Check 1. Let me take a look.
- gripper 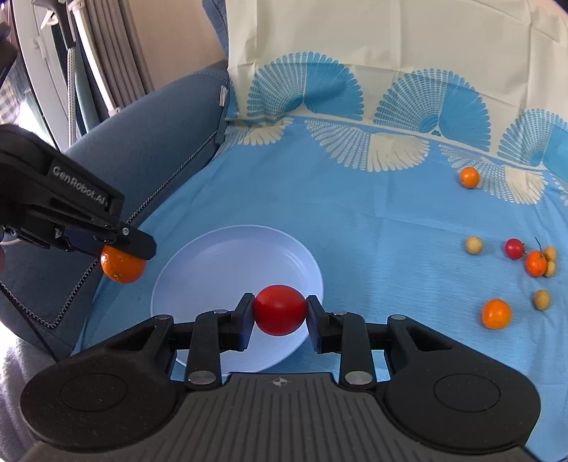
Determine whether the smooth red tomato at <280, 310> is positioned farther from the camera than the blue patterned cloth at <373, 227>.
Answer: No
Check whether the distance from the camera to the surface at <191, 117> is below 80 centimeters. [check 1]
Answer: Yes
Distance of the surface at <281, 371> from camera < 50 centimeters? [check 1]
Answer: Yes
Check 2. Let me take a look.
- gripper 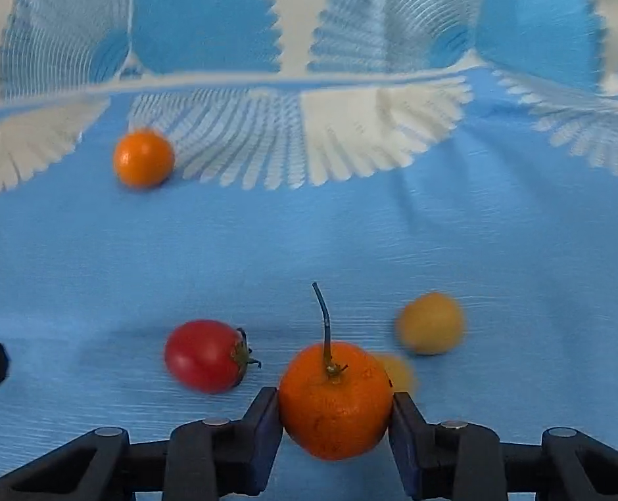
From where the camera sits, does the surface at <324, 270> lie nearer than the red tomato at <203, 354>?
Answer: No
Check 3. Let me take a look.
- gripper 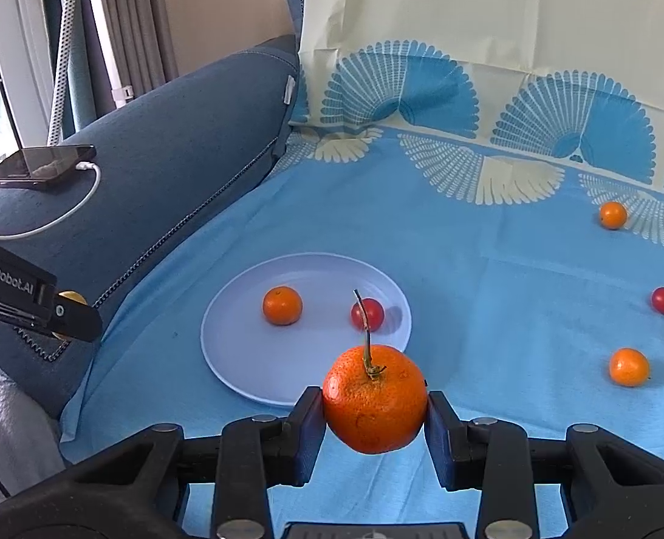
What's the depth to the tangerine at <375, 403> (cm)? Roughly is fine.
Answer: 12
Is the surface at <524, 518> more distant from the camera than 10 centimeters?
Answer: No
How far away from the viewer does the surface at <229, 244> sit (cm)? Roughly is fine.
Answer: 56
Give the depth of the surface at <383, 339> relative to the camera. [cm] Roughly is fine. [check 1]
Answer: 9
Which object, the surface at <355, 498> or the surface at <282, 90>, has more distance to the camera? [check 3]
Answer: surface at <282, 90>
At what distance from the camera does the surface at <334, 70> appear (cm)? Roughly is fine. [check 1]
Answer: 47
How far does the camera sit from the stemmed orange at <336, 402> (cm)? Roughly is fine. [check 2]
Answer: 11
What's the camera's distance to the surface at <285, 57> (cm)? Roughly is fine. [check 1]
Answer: 48
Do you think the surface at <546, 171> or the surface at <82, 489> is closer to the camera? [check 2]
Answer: surface at <82, 489>
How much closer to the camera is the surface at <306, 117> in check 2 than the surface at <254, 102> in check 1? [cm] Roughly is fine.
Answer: 20
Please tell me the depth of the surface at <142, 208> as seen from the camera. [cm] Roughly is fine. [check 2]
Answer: 28
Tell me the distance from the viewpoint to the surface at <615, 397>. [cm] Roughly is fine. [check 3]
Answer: 34
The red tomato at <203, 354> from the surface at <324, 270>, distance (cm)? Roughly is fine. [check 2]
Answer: 8
